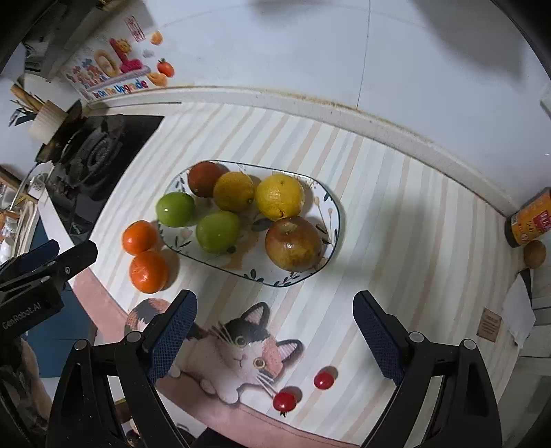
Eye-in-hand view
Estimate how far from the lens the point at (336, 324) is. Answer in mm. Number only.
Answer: 251
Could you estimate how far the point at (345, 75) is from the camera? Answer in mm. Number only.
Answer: 247
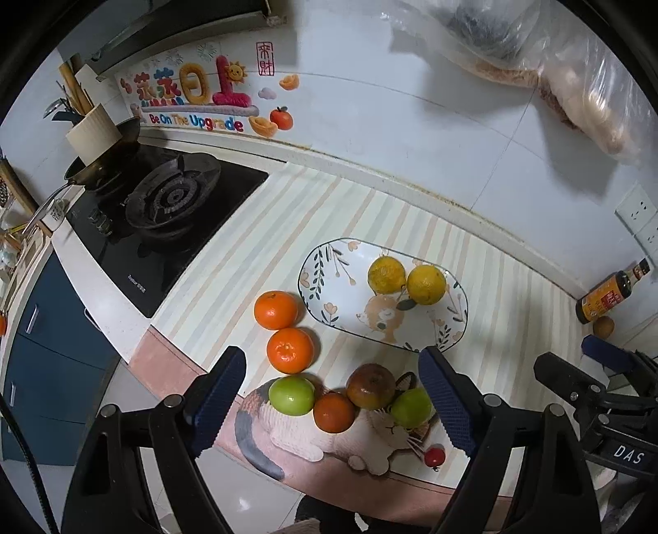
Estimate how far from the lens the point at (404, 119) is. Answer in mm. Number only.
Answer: 364
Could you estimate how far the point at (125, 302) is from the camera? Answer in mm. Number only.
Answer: 374
